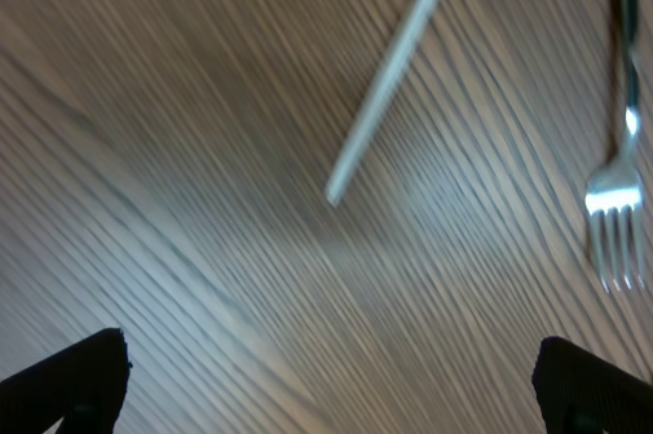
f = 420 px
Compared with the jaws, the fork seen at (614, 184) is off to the right.
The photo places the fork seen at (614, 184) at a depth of 19.3 cm.
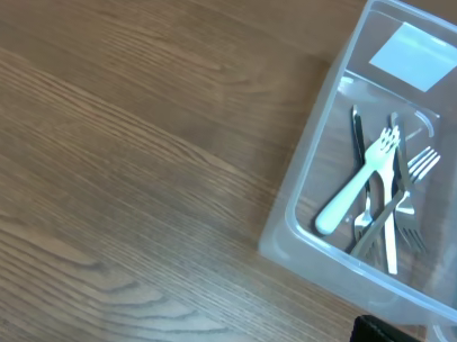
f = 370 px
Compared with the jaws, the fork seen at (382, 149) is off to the right.
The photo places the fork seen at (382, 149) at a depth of 42.3 cm.
